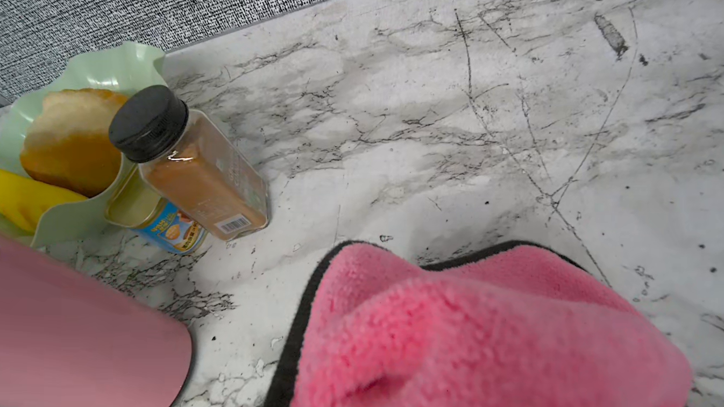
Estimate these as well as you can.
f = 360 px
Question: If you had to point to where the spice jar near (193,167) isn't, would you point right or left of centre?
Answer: right

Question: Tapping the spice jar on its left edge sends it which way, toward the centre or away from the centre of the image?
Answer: toward the centre

